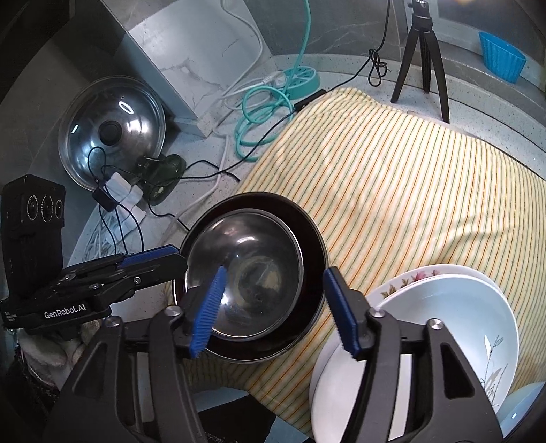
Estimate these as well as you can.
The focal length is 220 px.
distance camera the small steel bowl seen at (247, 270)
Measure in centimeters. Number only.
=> 18.3
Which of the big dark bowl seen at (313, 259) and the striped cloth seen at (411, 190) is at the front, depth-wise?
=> big dark bowl
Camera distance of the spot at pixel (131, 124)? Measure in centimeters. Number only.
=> 41.9
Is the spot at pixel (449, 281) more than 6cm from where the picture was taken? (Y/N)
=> Y
